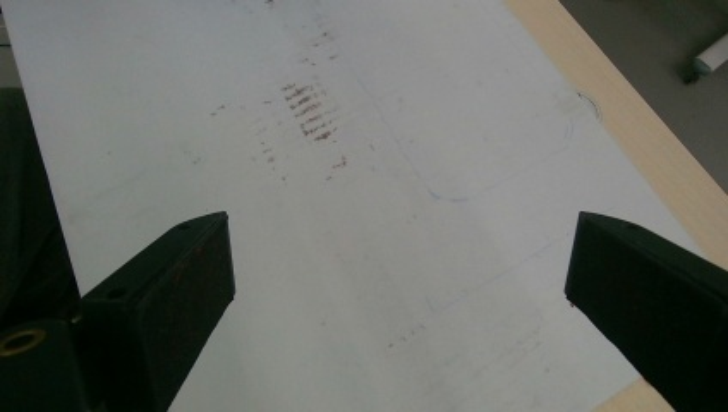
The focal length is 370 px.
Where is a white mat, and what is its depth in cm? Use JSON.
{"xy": [387, 258], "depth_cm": 32.5}
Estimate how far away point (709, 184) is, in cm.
39.1
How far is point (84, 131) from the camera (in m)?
0.347
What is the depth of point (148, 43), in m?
0.383
